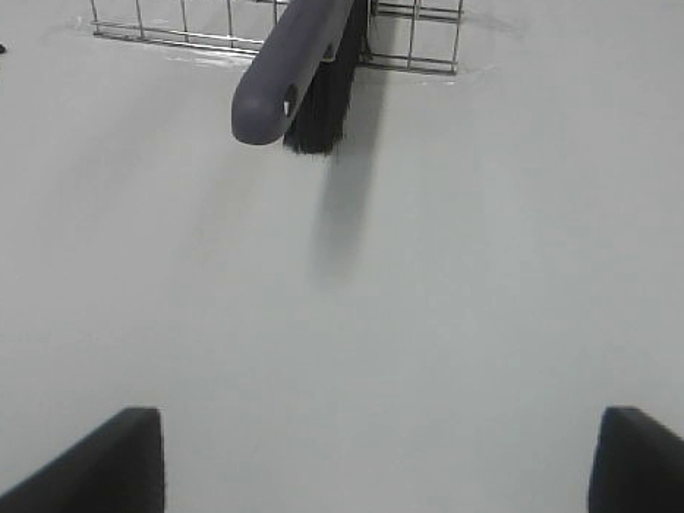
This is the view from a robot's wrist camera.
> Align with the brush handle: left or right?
Left
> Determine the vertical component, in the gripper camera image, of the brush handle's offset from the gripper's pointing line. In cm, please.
Up: 4.9 cm
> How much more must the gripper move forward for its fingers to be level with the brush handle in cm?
Approximately 32.3 cm
